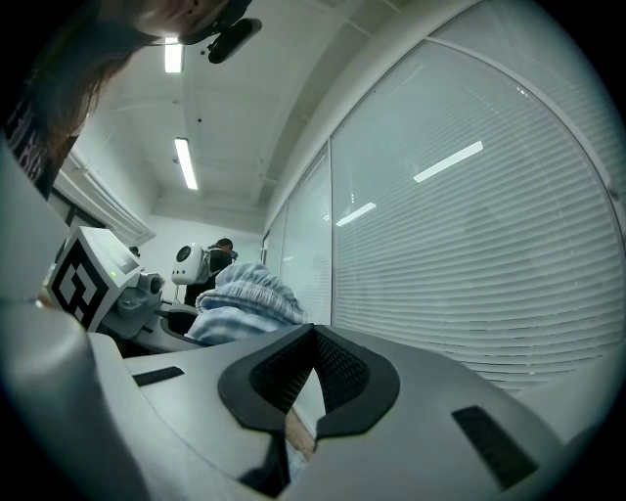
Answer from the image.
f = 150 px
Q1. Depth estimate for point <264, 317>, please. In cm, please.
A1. Approximately 13.9 cm.

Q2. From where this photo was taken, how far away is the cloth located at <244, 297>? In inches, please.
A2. Approximately 5.3 in.

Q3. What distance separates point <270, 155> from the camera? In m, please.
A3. Approximately 2.136 m.

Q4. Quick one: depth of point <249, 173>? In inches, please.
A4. Approximately 101.4 in.

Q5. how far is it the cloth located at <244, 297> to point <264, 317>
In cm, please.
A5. Approximately 2.9 cm.

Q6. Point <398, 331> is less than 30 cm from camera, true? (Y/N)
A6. N.

